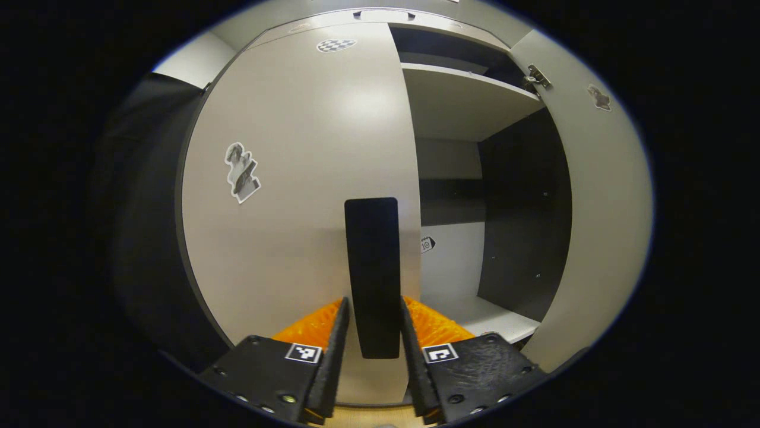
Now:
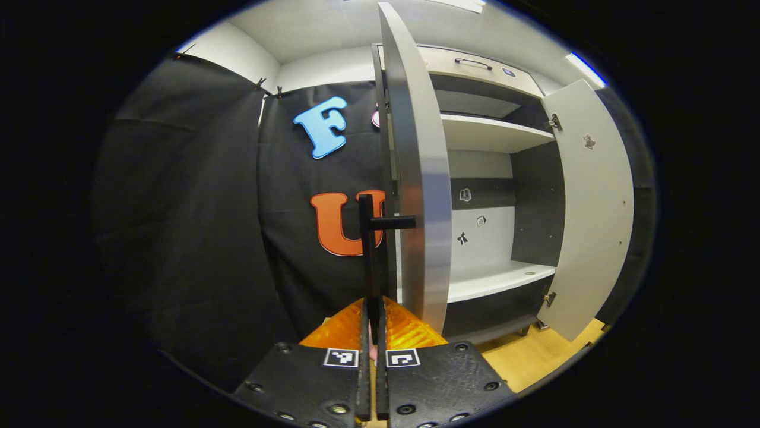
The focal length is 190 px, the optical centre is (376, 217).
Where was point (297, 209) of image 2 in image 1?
hidden
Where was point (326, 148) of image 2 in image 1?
hidden
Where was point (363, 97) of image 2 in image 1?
hidden
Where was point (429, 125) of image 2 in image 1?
moved
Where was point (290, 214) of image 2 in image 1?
hidden
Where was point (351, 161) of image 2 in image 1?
hidden
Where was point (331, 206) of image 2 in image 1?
hidden
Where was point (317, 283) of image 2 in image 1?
hidden
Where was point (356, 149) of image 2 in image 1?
hidden
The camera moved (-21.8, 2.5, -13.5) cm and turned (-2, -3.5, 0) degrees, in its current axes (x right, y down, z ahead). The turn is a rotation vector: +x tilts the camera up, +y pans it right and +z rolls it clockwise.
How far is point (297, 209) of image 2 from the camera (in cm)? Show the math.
In image 1: hidden, so can't triangulate
Depth ≈ 77.3 cm
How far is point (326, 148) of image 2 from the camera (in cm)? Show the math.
In image 1: hidden, so can't triangulate
Depth ≈ 76.7 cm
